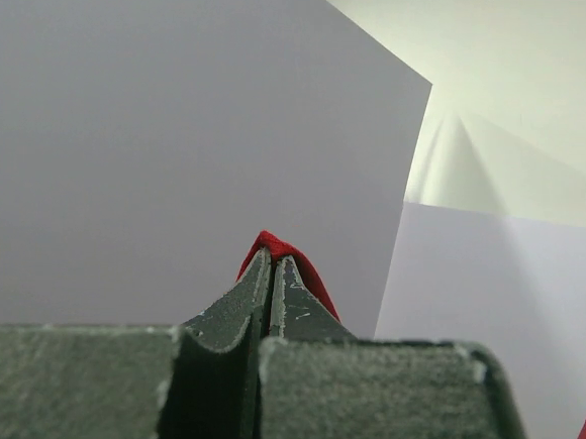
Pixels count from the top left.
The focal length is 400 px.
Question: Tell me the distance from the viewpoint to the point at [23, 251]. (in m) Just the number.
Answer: 0.543

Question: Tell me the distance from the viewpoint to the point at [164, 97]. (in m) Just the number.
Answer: 0.620

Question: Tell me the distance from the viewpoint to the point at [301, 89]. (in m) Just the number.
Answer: 0.774

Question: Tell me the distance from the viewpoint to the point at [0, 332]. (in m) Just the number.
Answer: 0.034

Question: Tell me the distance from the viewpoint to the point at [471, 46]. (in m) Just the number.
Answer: 1.131

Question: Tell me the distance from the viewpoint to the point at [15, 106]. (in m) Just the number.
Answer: 0.504

